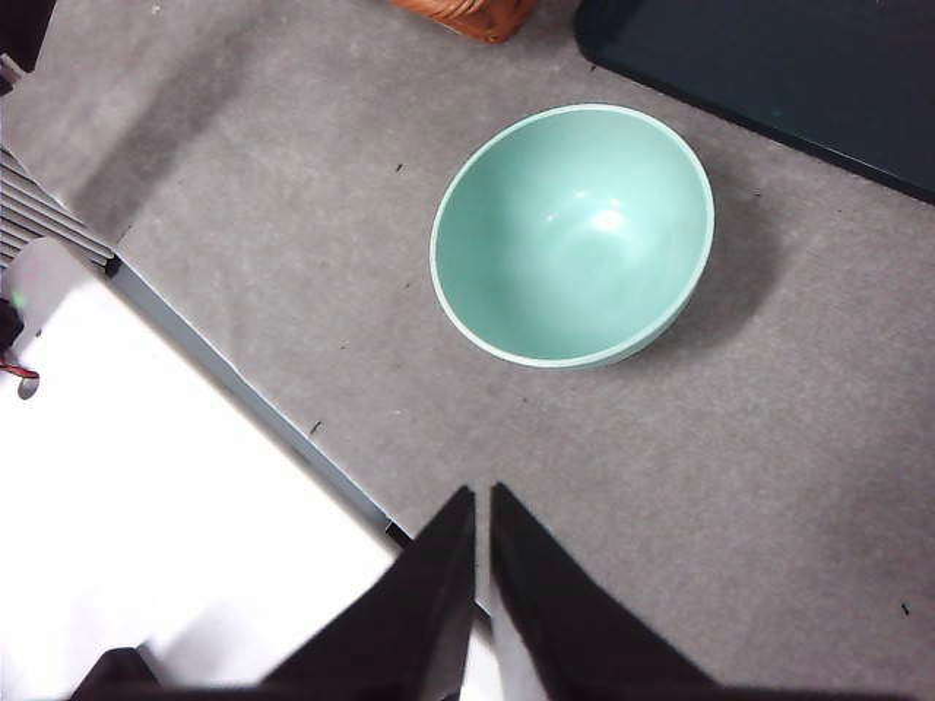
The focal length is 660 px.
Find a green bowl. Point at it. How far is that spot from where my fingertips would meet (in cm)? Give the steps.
Where the fingertips would meet: pixel (484, 506), depth ≈ 12.3 cm
Green bowl: pixel (573, 235), depth ≈ 33.2 cm
Forward = object depth − fingertip depth = 33.2 − 12.3 = 20.9 cm
Right of the fingertips ≈ 4.7 cm
Down from the fingertips ≈ -8.7 cm
Distance = √(forward² + right² + down²) = √(20.9² + 4.7² + (-8.7)²) = 23.1 cm
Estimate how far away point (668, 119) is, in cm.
33.6
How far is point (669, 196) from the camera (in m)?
0.296
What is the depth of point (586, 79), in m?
0.361
